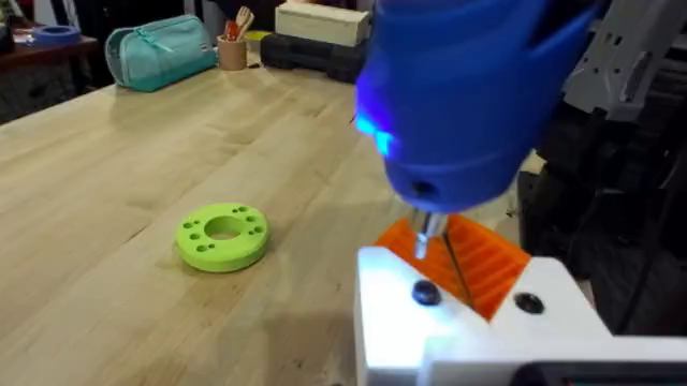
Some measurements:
I need the width of the teal pouch. Answer in millimeters.
110 mm

distance from camera to the teal pouch, in millimeters?
685 mm

